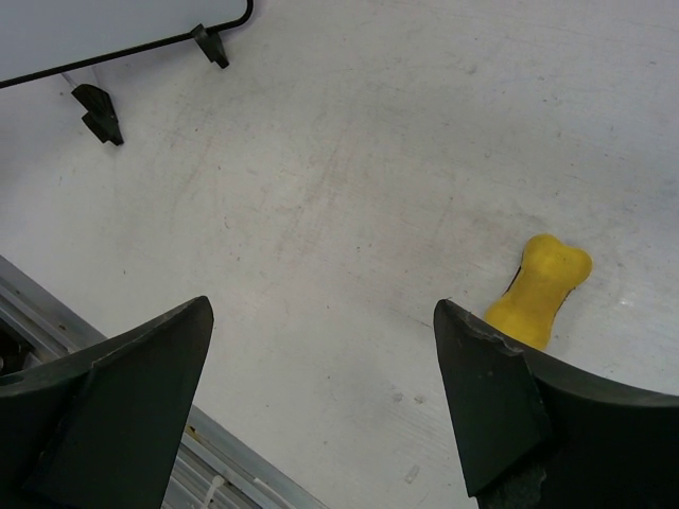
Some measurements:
left/right shift for the small yellow bone-shaped eraser = right: 5.4 inches
the small yellow bone-shaped eraser ahead of fingertips along the tool axis = 3.1 inches
